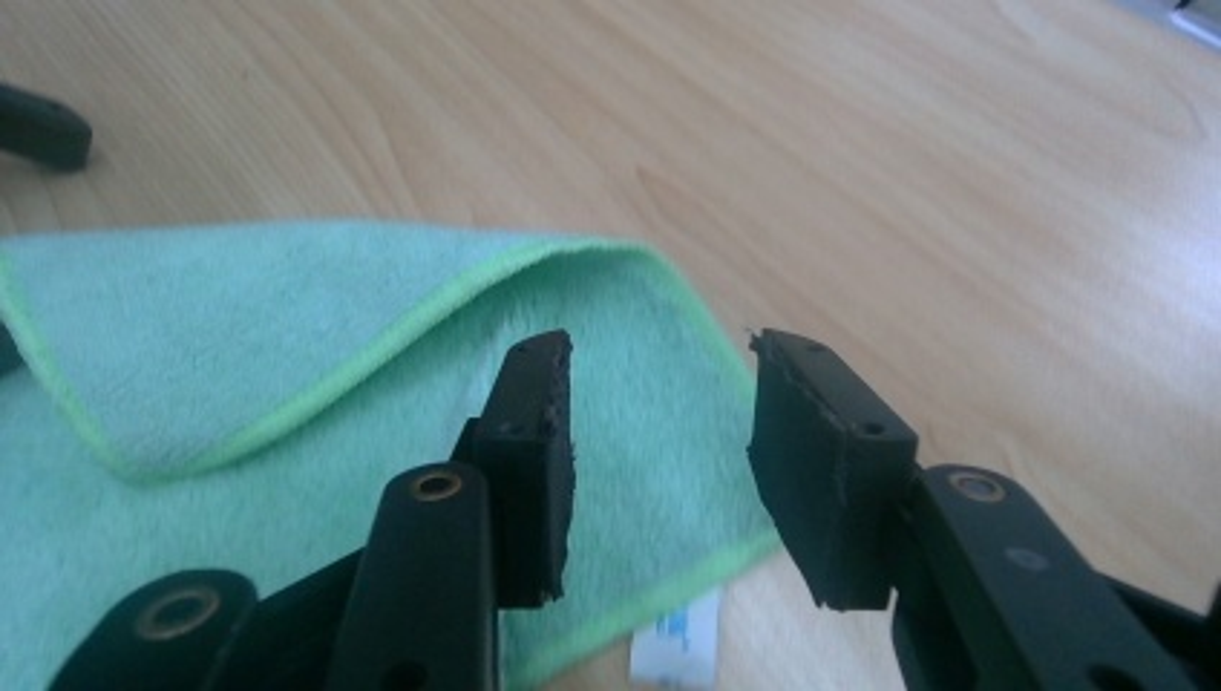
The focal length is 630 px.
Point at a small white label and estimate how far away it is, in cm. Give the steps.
Pixel: (678, 649)
Edges: (634, 634), (715, 640)
Span in pixels = √((715 - 634)² + (640 - 634)²) = 81 px
True span ≈ 2.0 cm
Distance = focal length × true span / span in pixels = 630 × 2.0 / 81 = 15.6 cm
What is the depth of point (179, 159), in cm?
22.5
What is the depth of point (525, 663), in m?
0.150
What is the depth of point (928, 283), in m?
0.200
